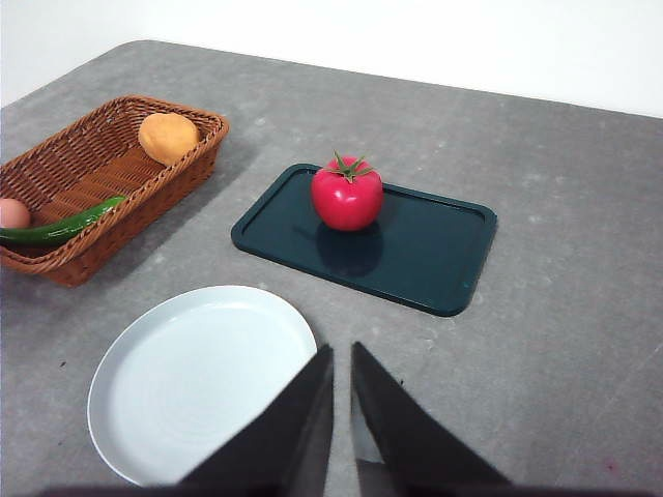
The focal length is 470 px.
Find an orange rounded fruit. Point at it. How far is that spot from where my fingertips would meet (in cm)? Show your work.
Where the fingertips would meet: at (343, 359), depth ≈ 12.3 cm
Orange rounded fruit: at (167, 137), depth ≈ 56.0 cm
Forward = object depth - fingertip depth = 56.0 - 12.3 = 43.7 cm
Right of the fingertips ≈ -20.7 cm
Down from the fingertips ≈ -16.1 cm
Distance = sqrt(forward^2 + right^2 + down^2) = sqrt(43.7^2 + (-20.7)^2 + (-16.1)^2) = 51.0 cm
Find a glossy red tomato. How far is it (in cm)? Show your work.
Pixel: (346, 193)
Opposite edges: (319, 170), (375, 219)
Span in the image = sqrt((375 - 319)^2 + (219 - 170)^2) = 74 px
Physical span ≈ 7.8 cm
Depth = focal length * physical span / span in the image = 470 * 7.8 / 74 = 49.5 cm
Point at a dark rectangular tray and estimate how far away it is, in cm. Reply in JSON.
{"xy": [435, 250], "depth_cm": 49.1}
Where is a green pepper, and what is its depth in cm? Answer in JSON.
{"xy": [57, 228], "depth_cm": 49.0}
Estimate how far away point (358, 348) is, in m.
0.117
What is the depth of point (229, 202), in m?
0.571
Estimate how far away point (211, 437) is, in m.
0.361
